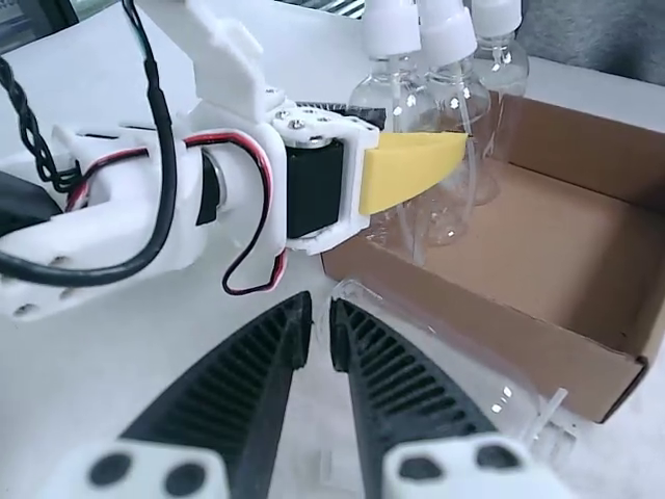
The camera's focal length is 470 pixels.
- Camera-to-spot at [248, 112] range (inches)?
- around 6.1 inches
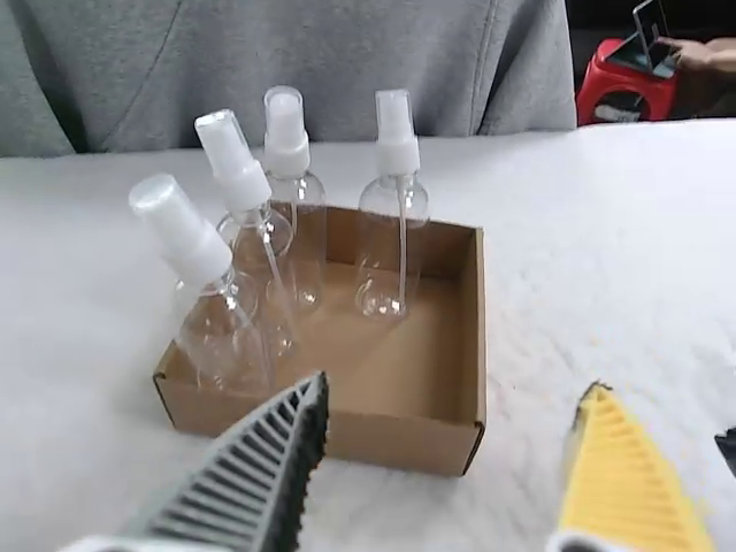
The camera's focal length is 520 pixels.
- Camera-to-box at [381, 432] range (inches)?
- around 10.3 inches
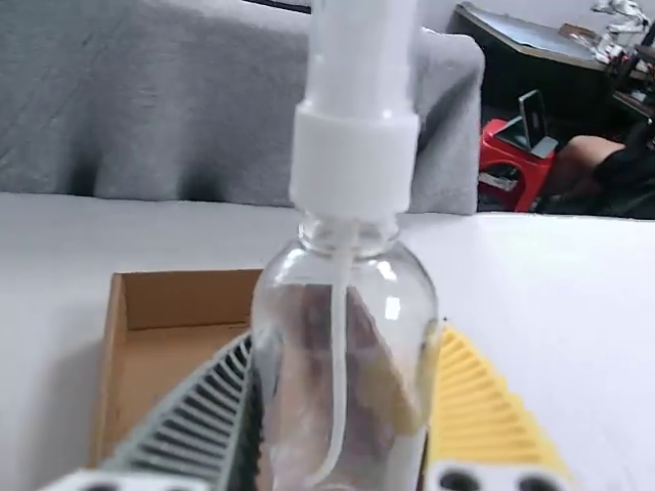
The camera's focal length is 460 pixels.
- Camera-to-bottle at [343, 358] range (inches)?
- around 3.8 inches
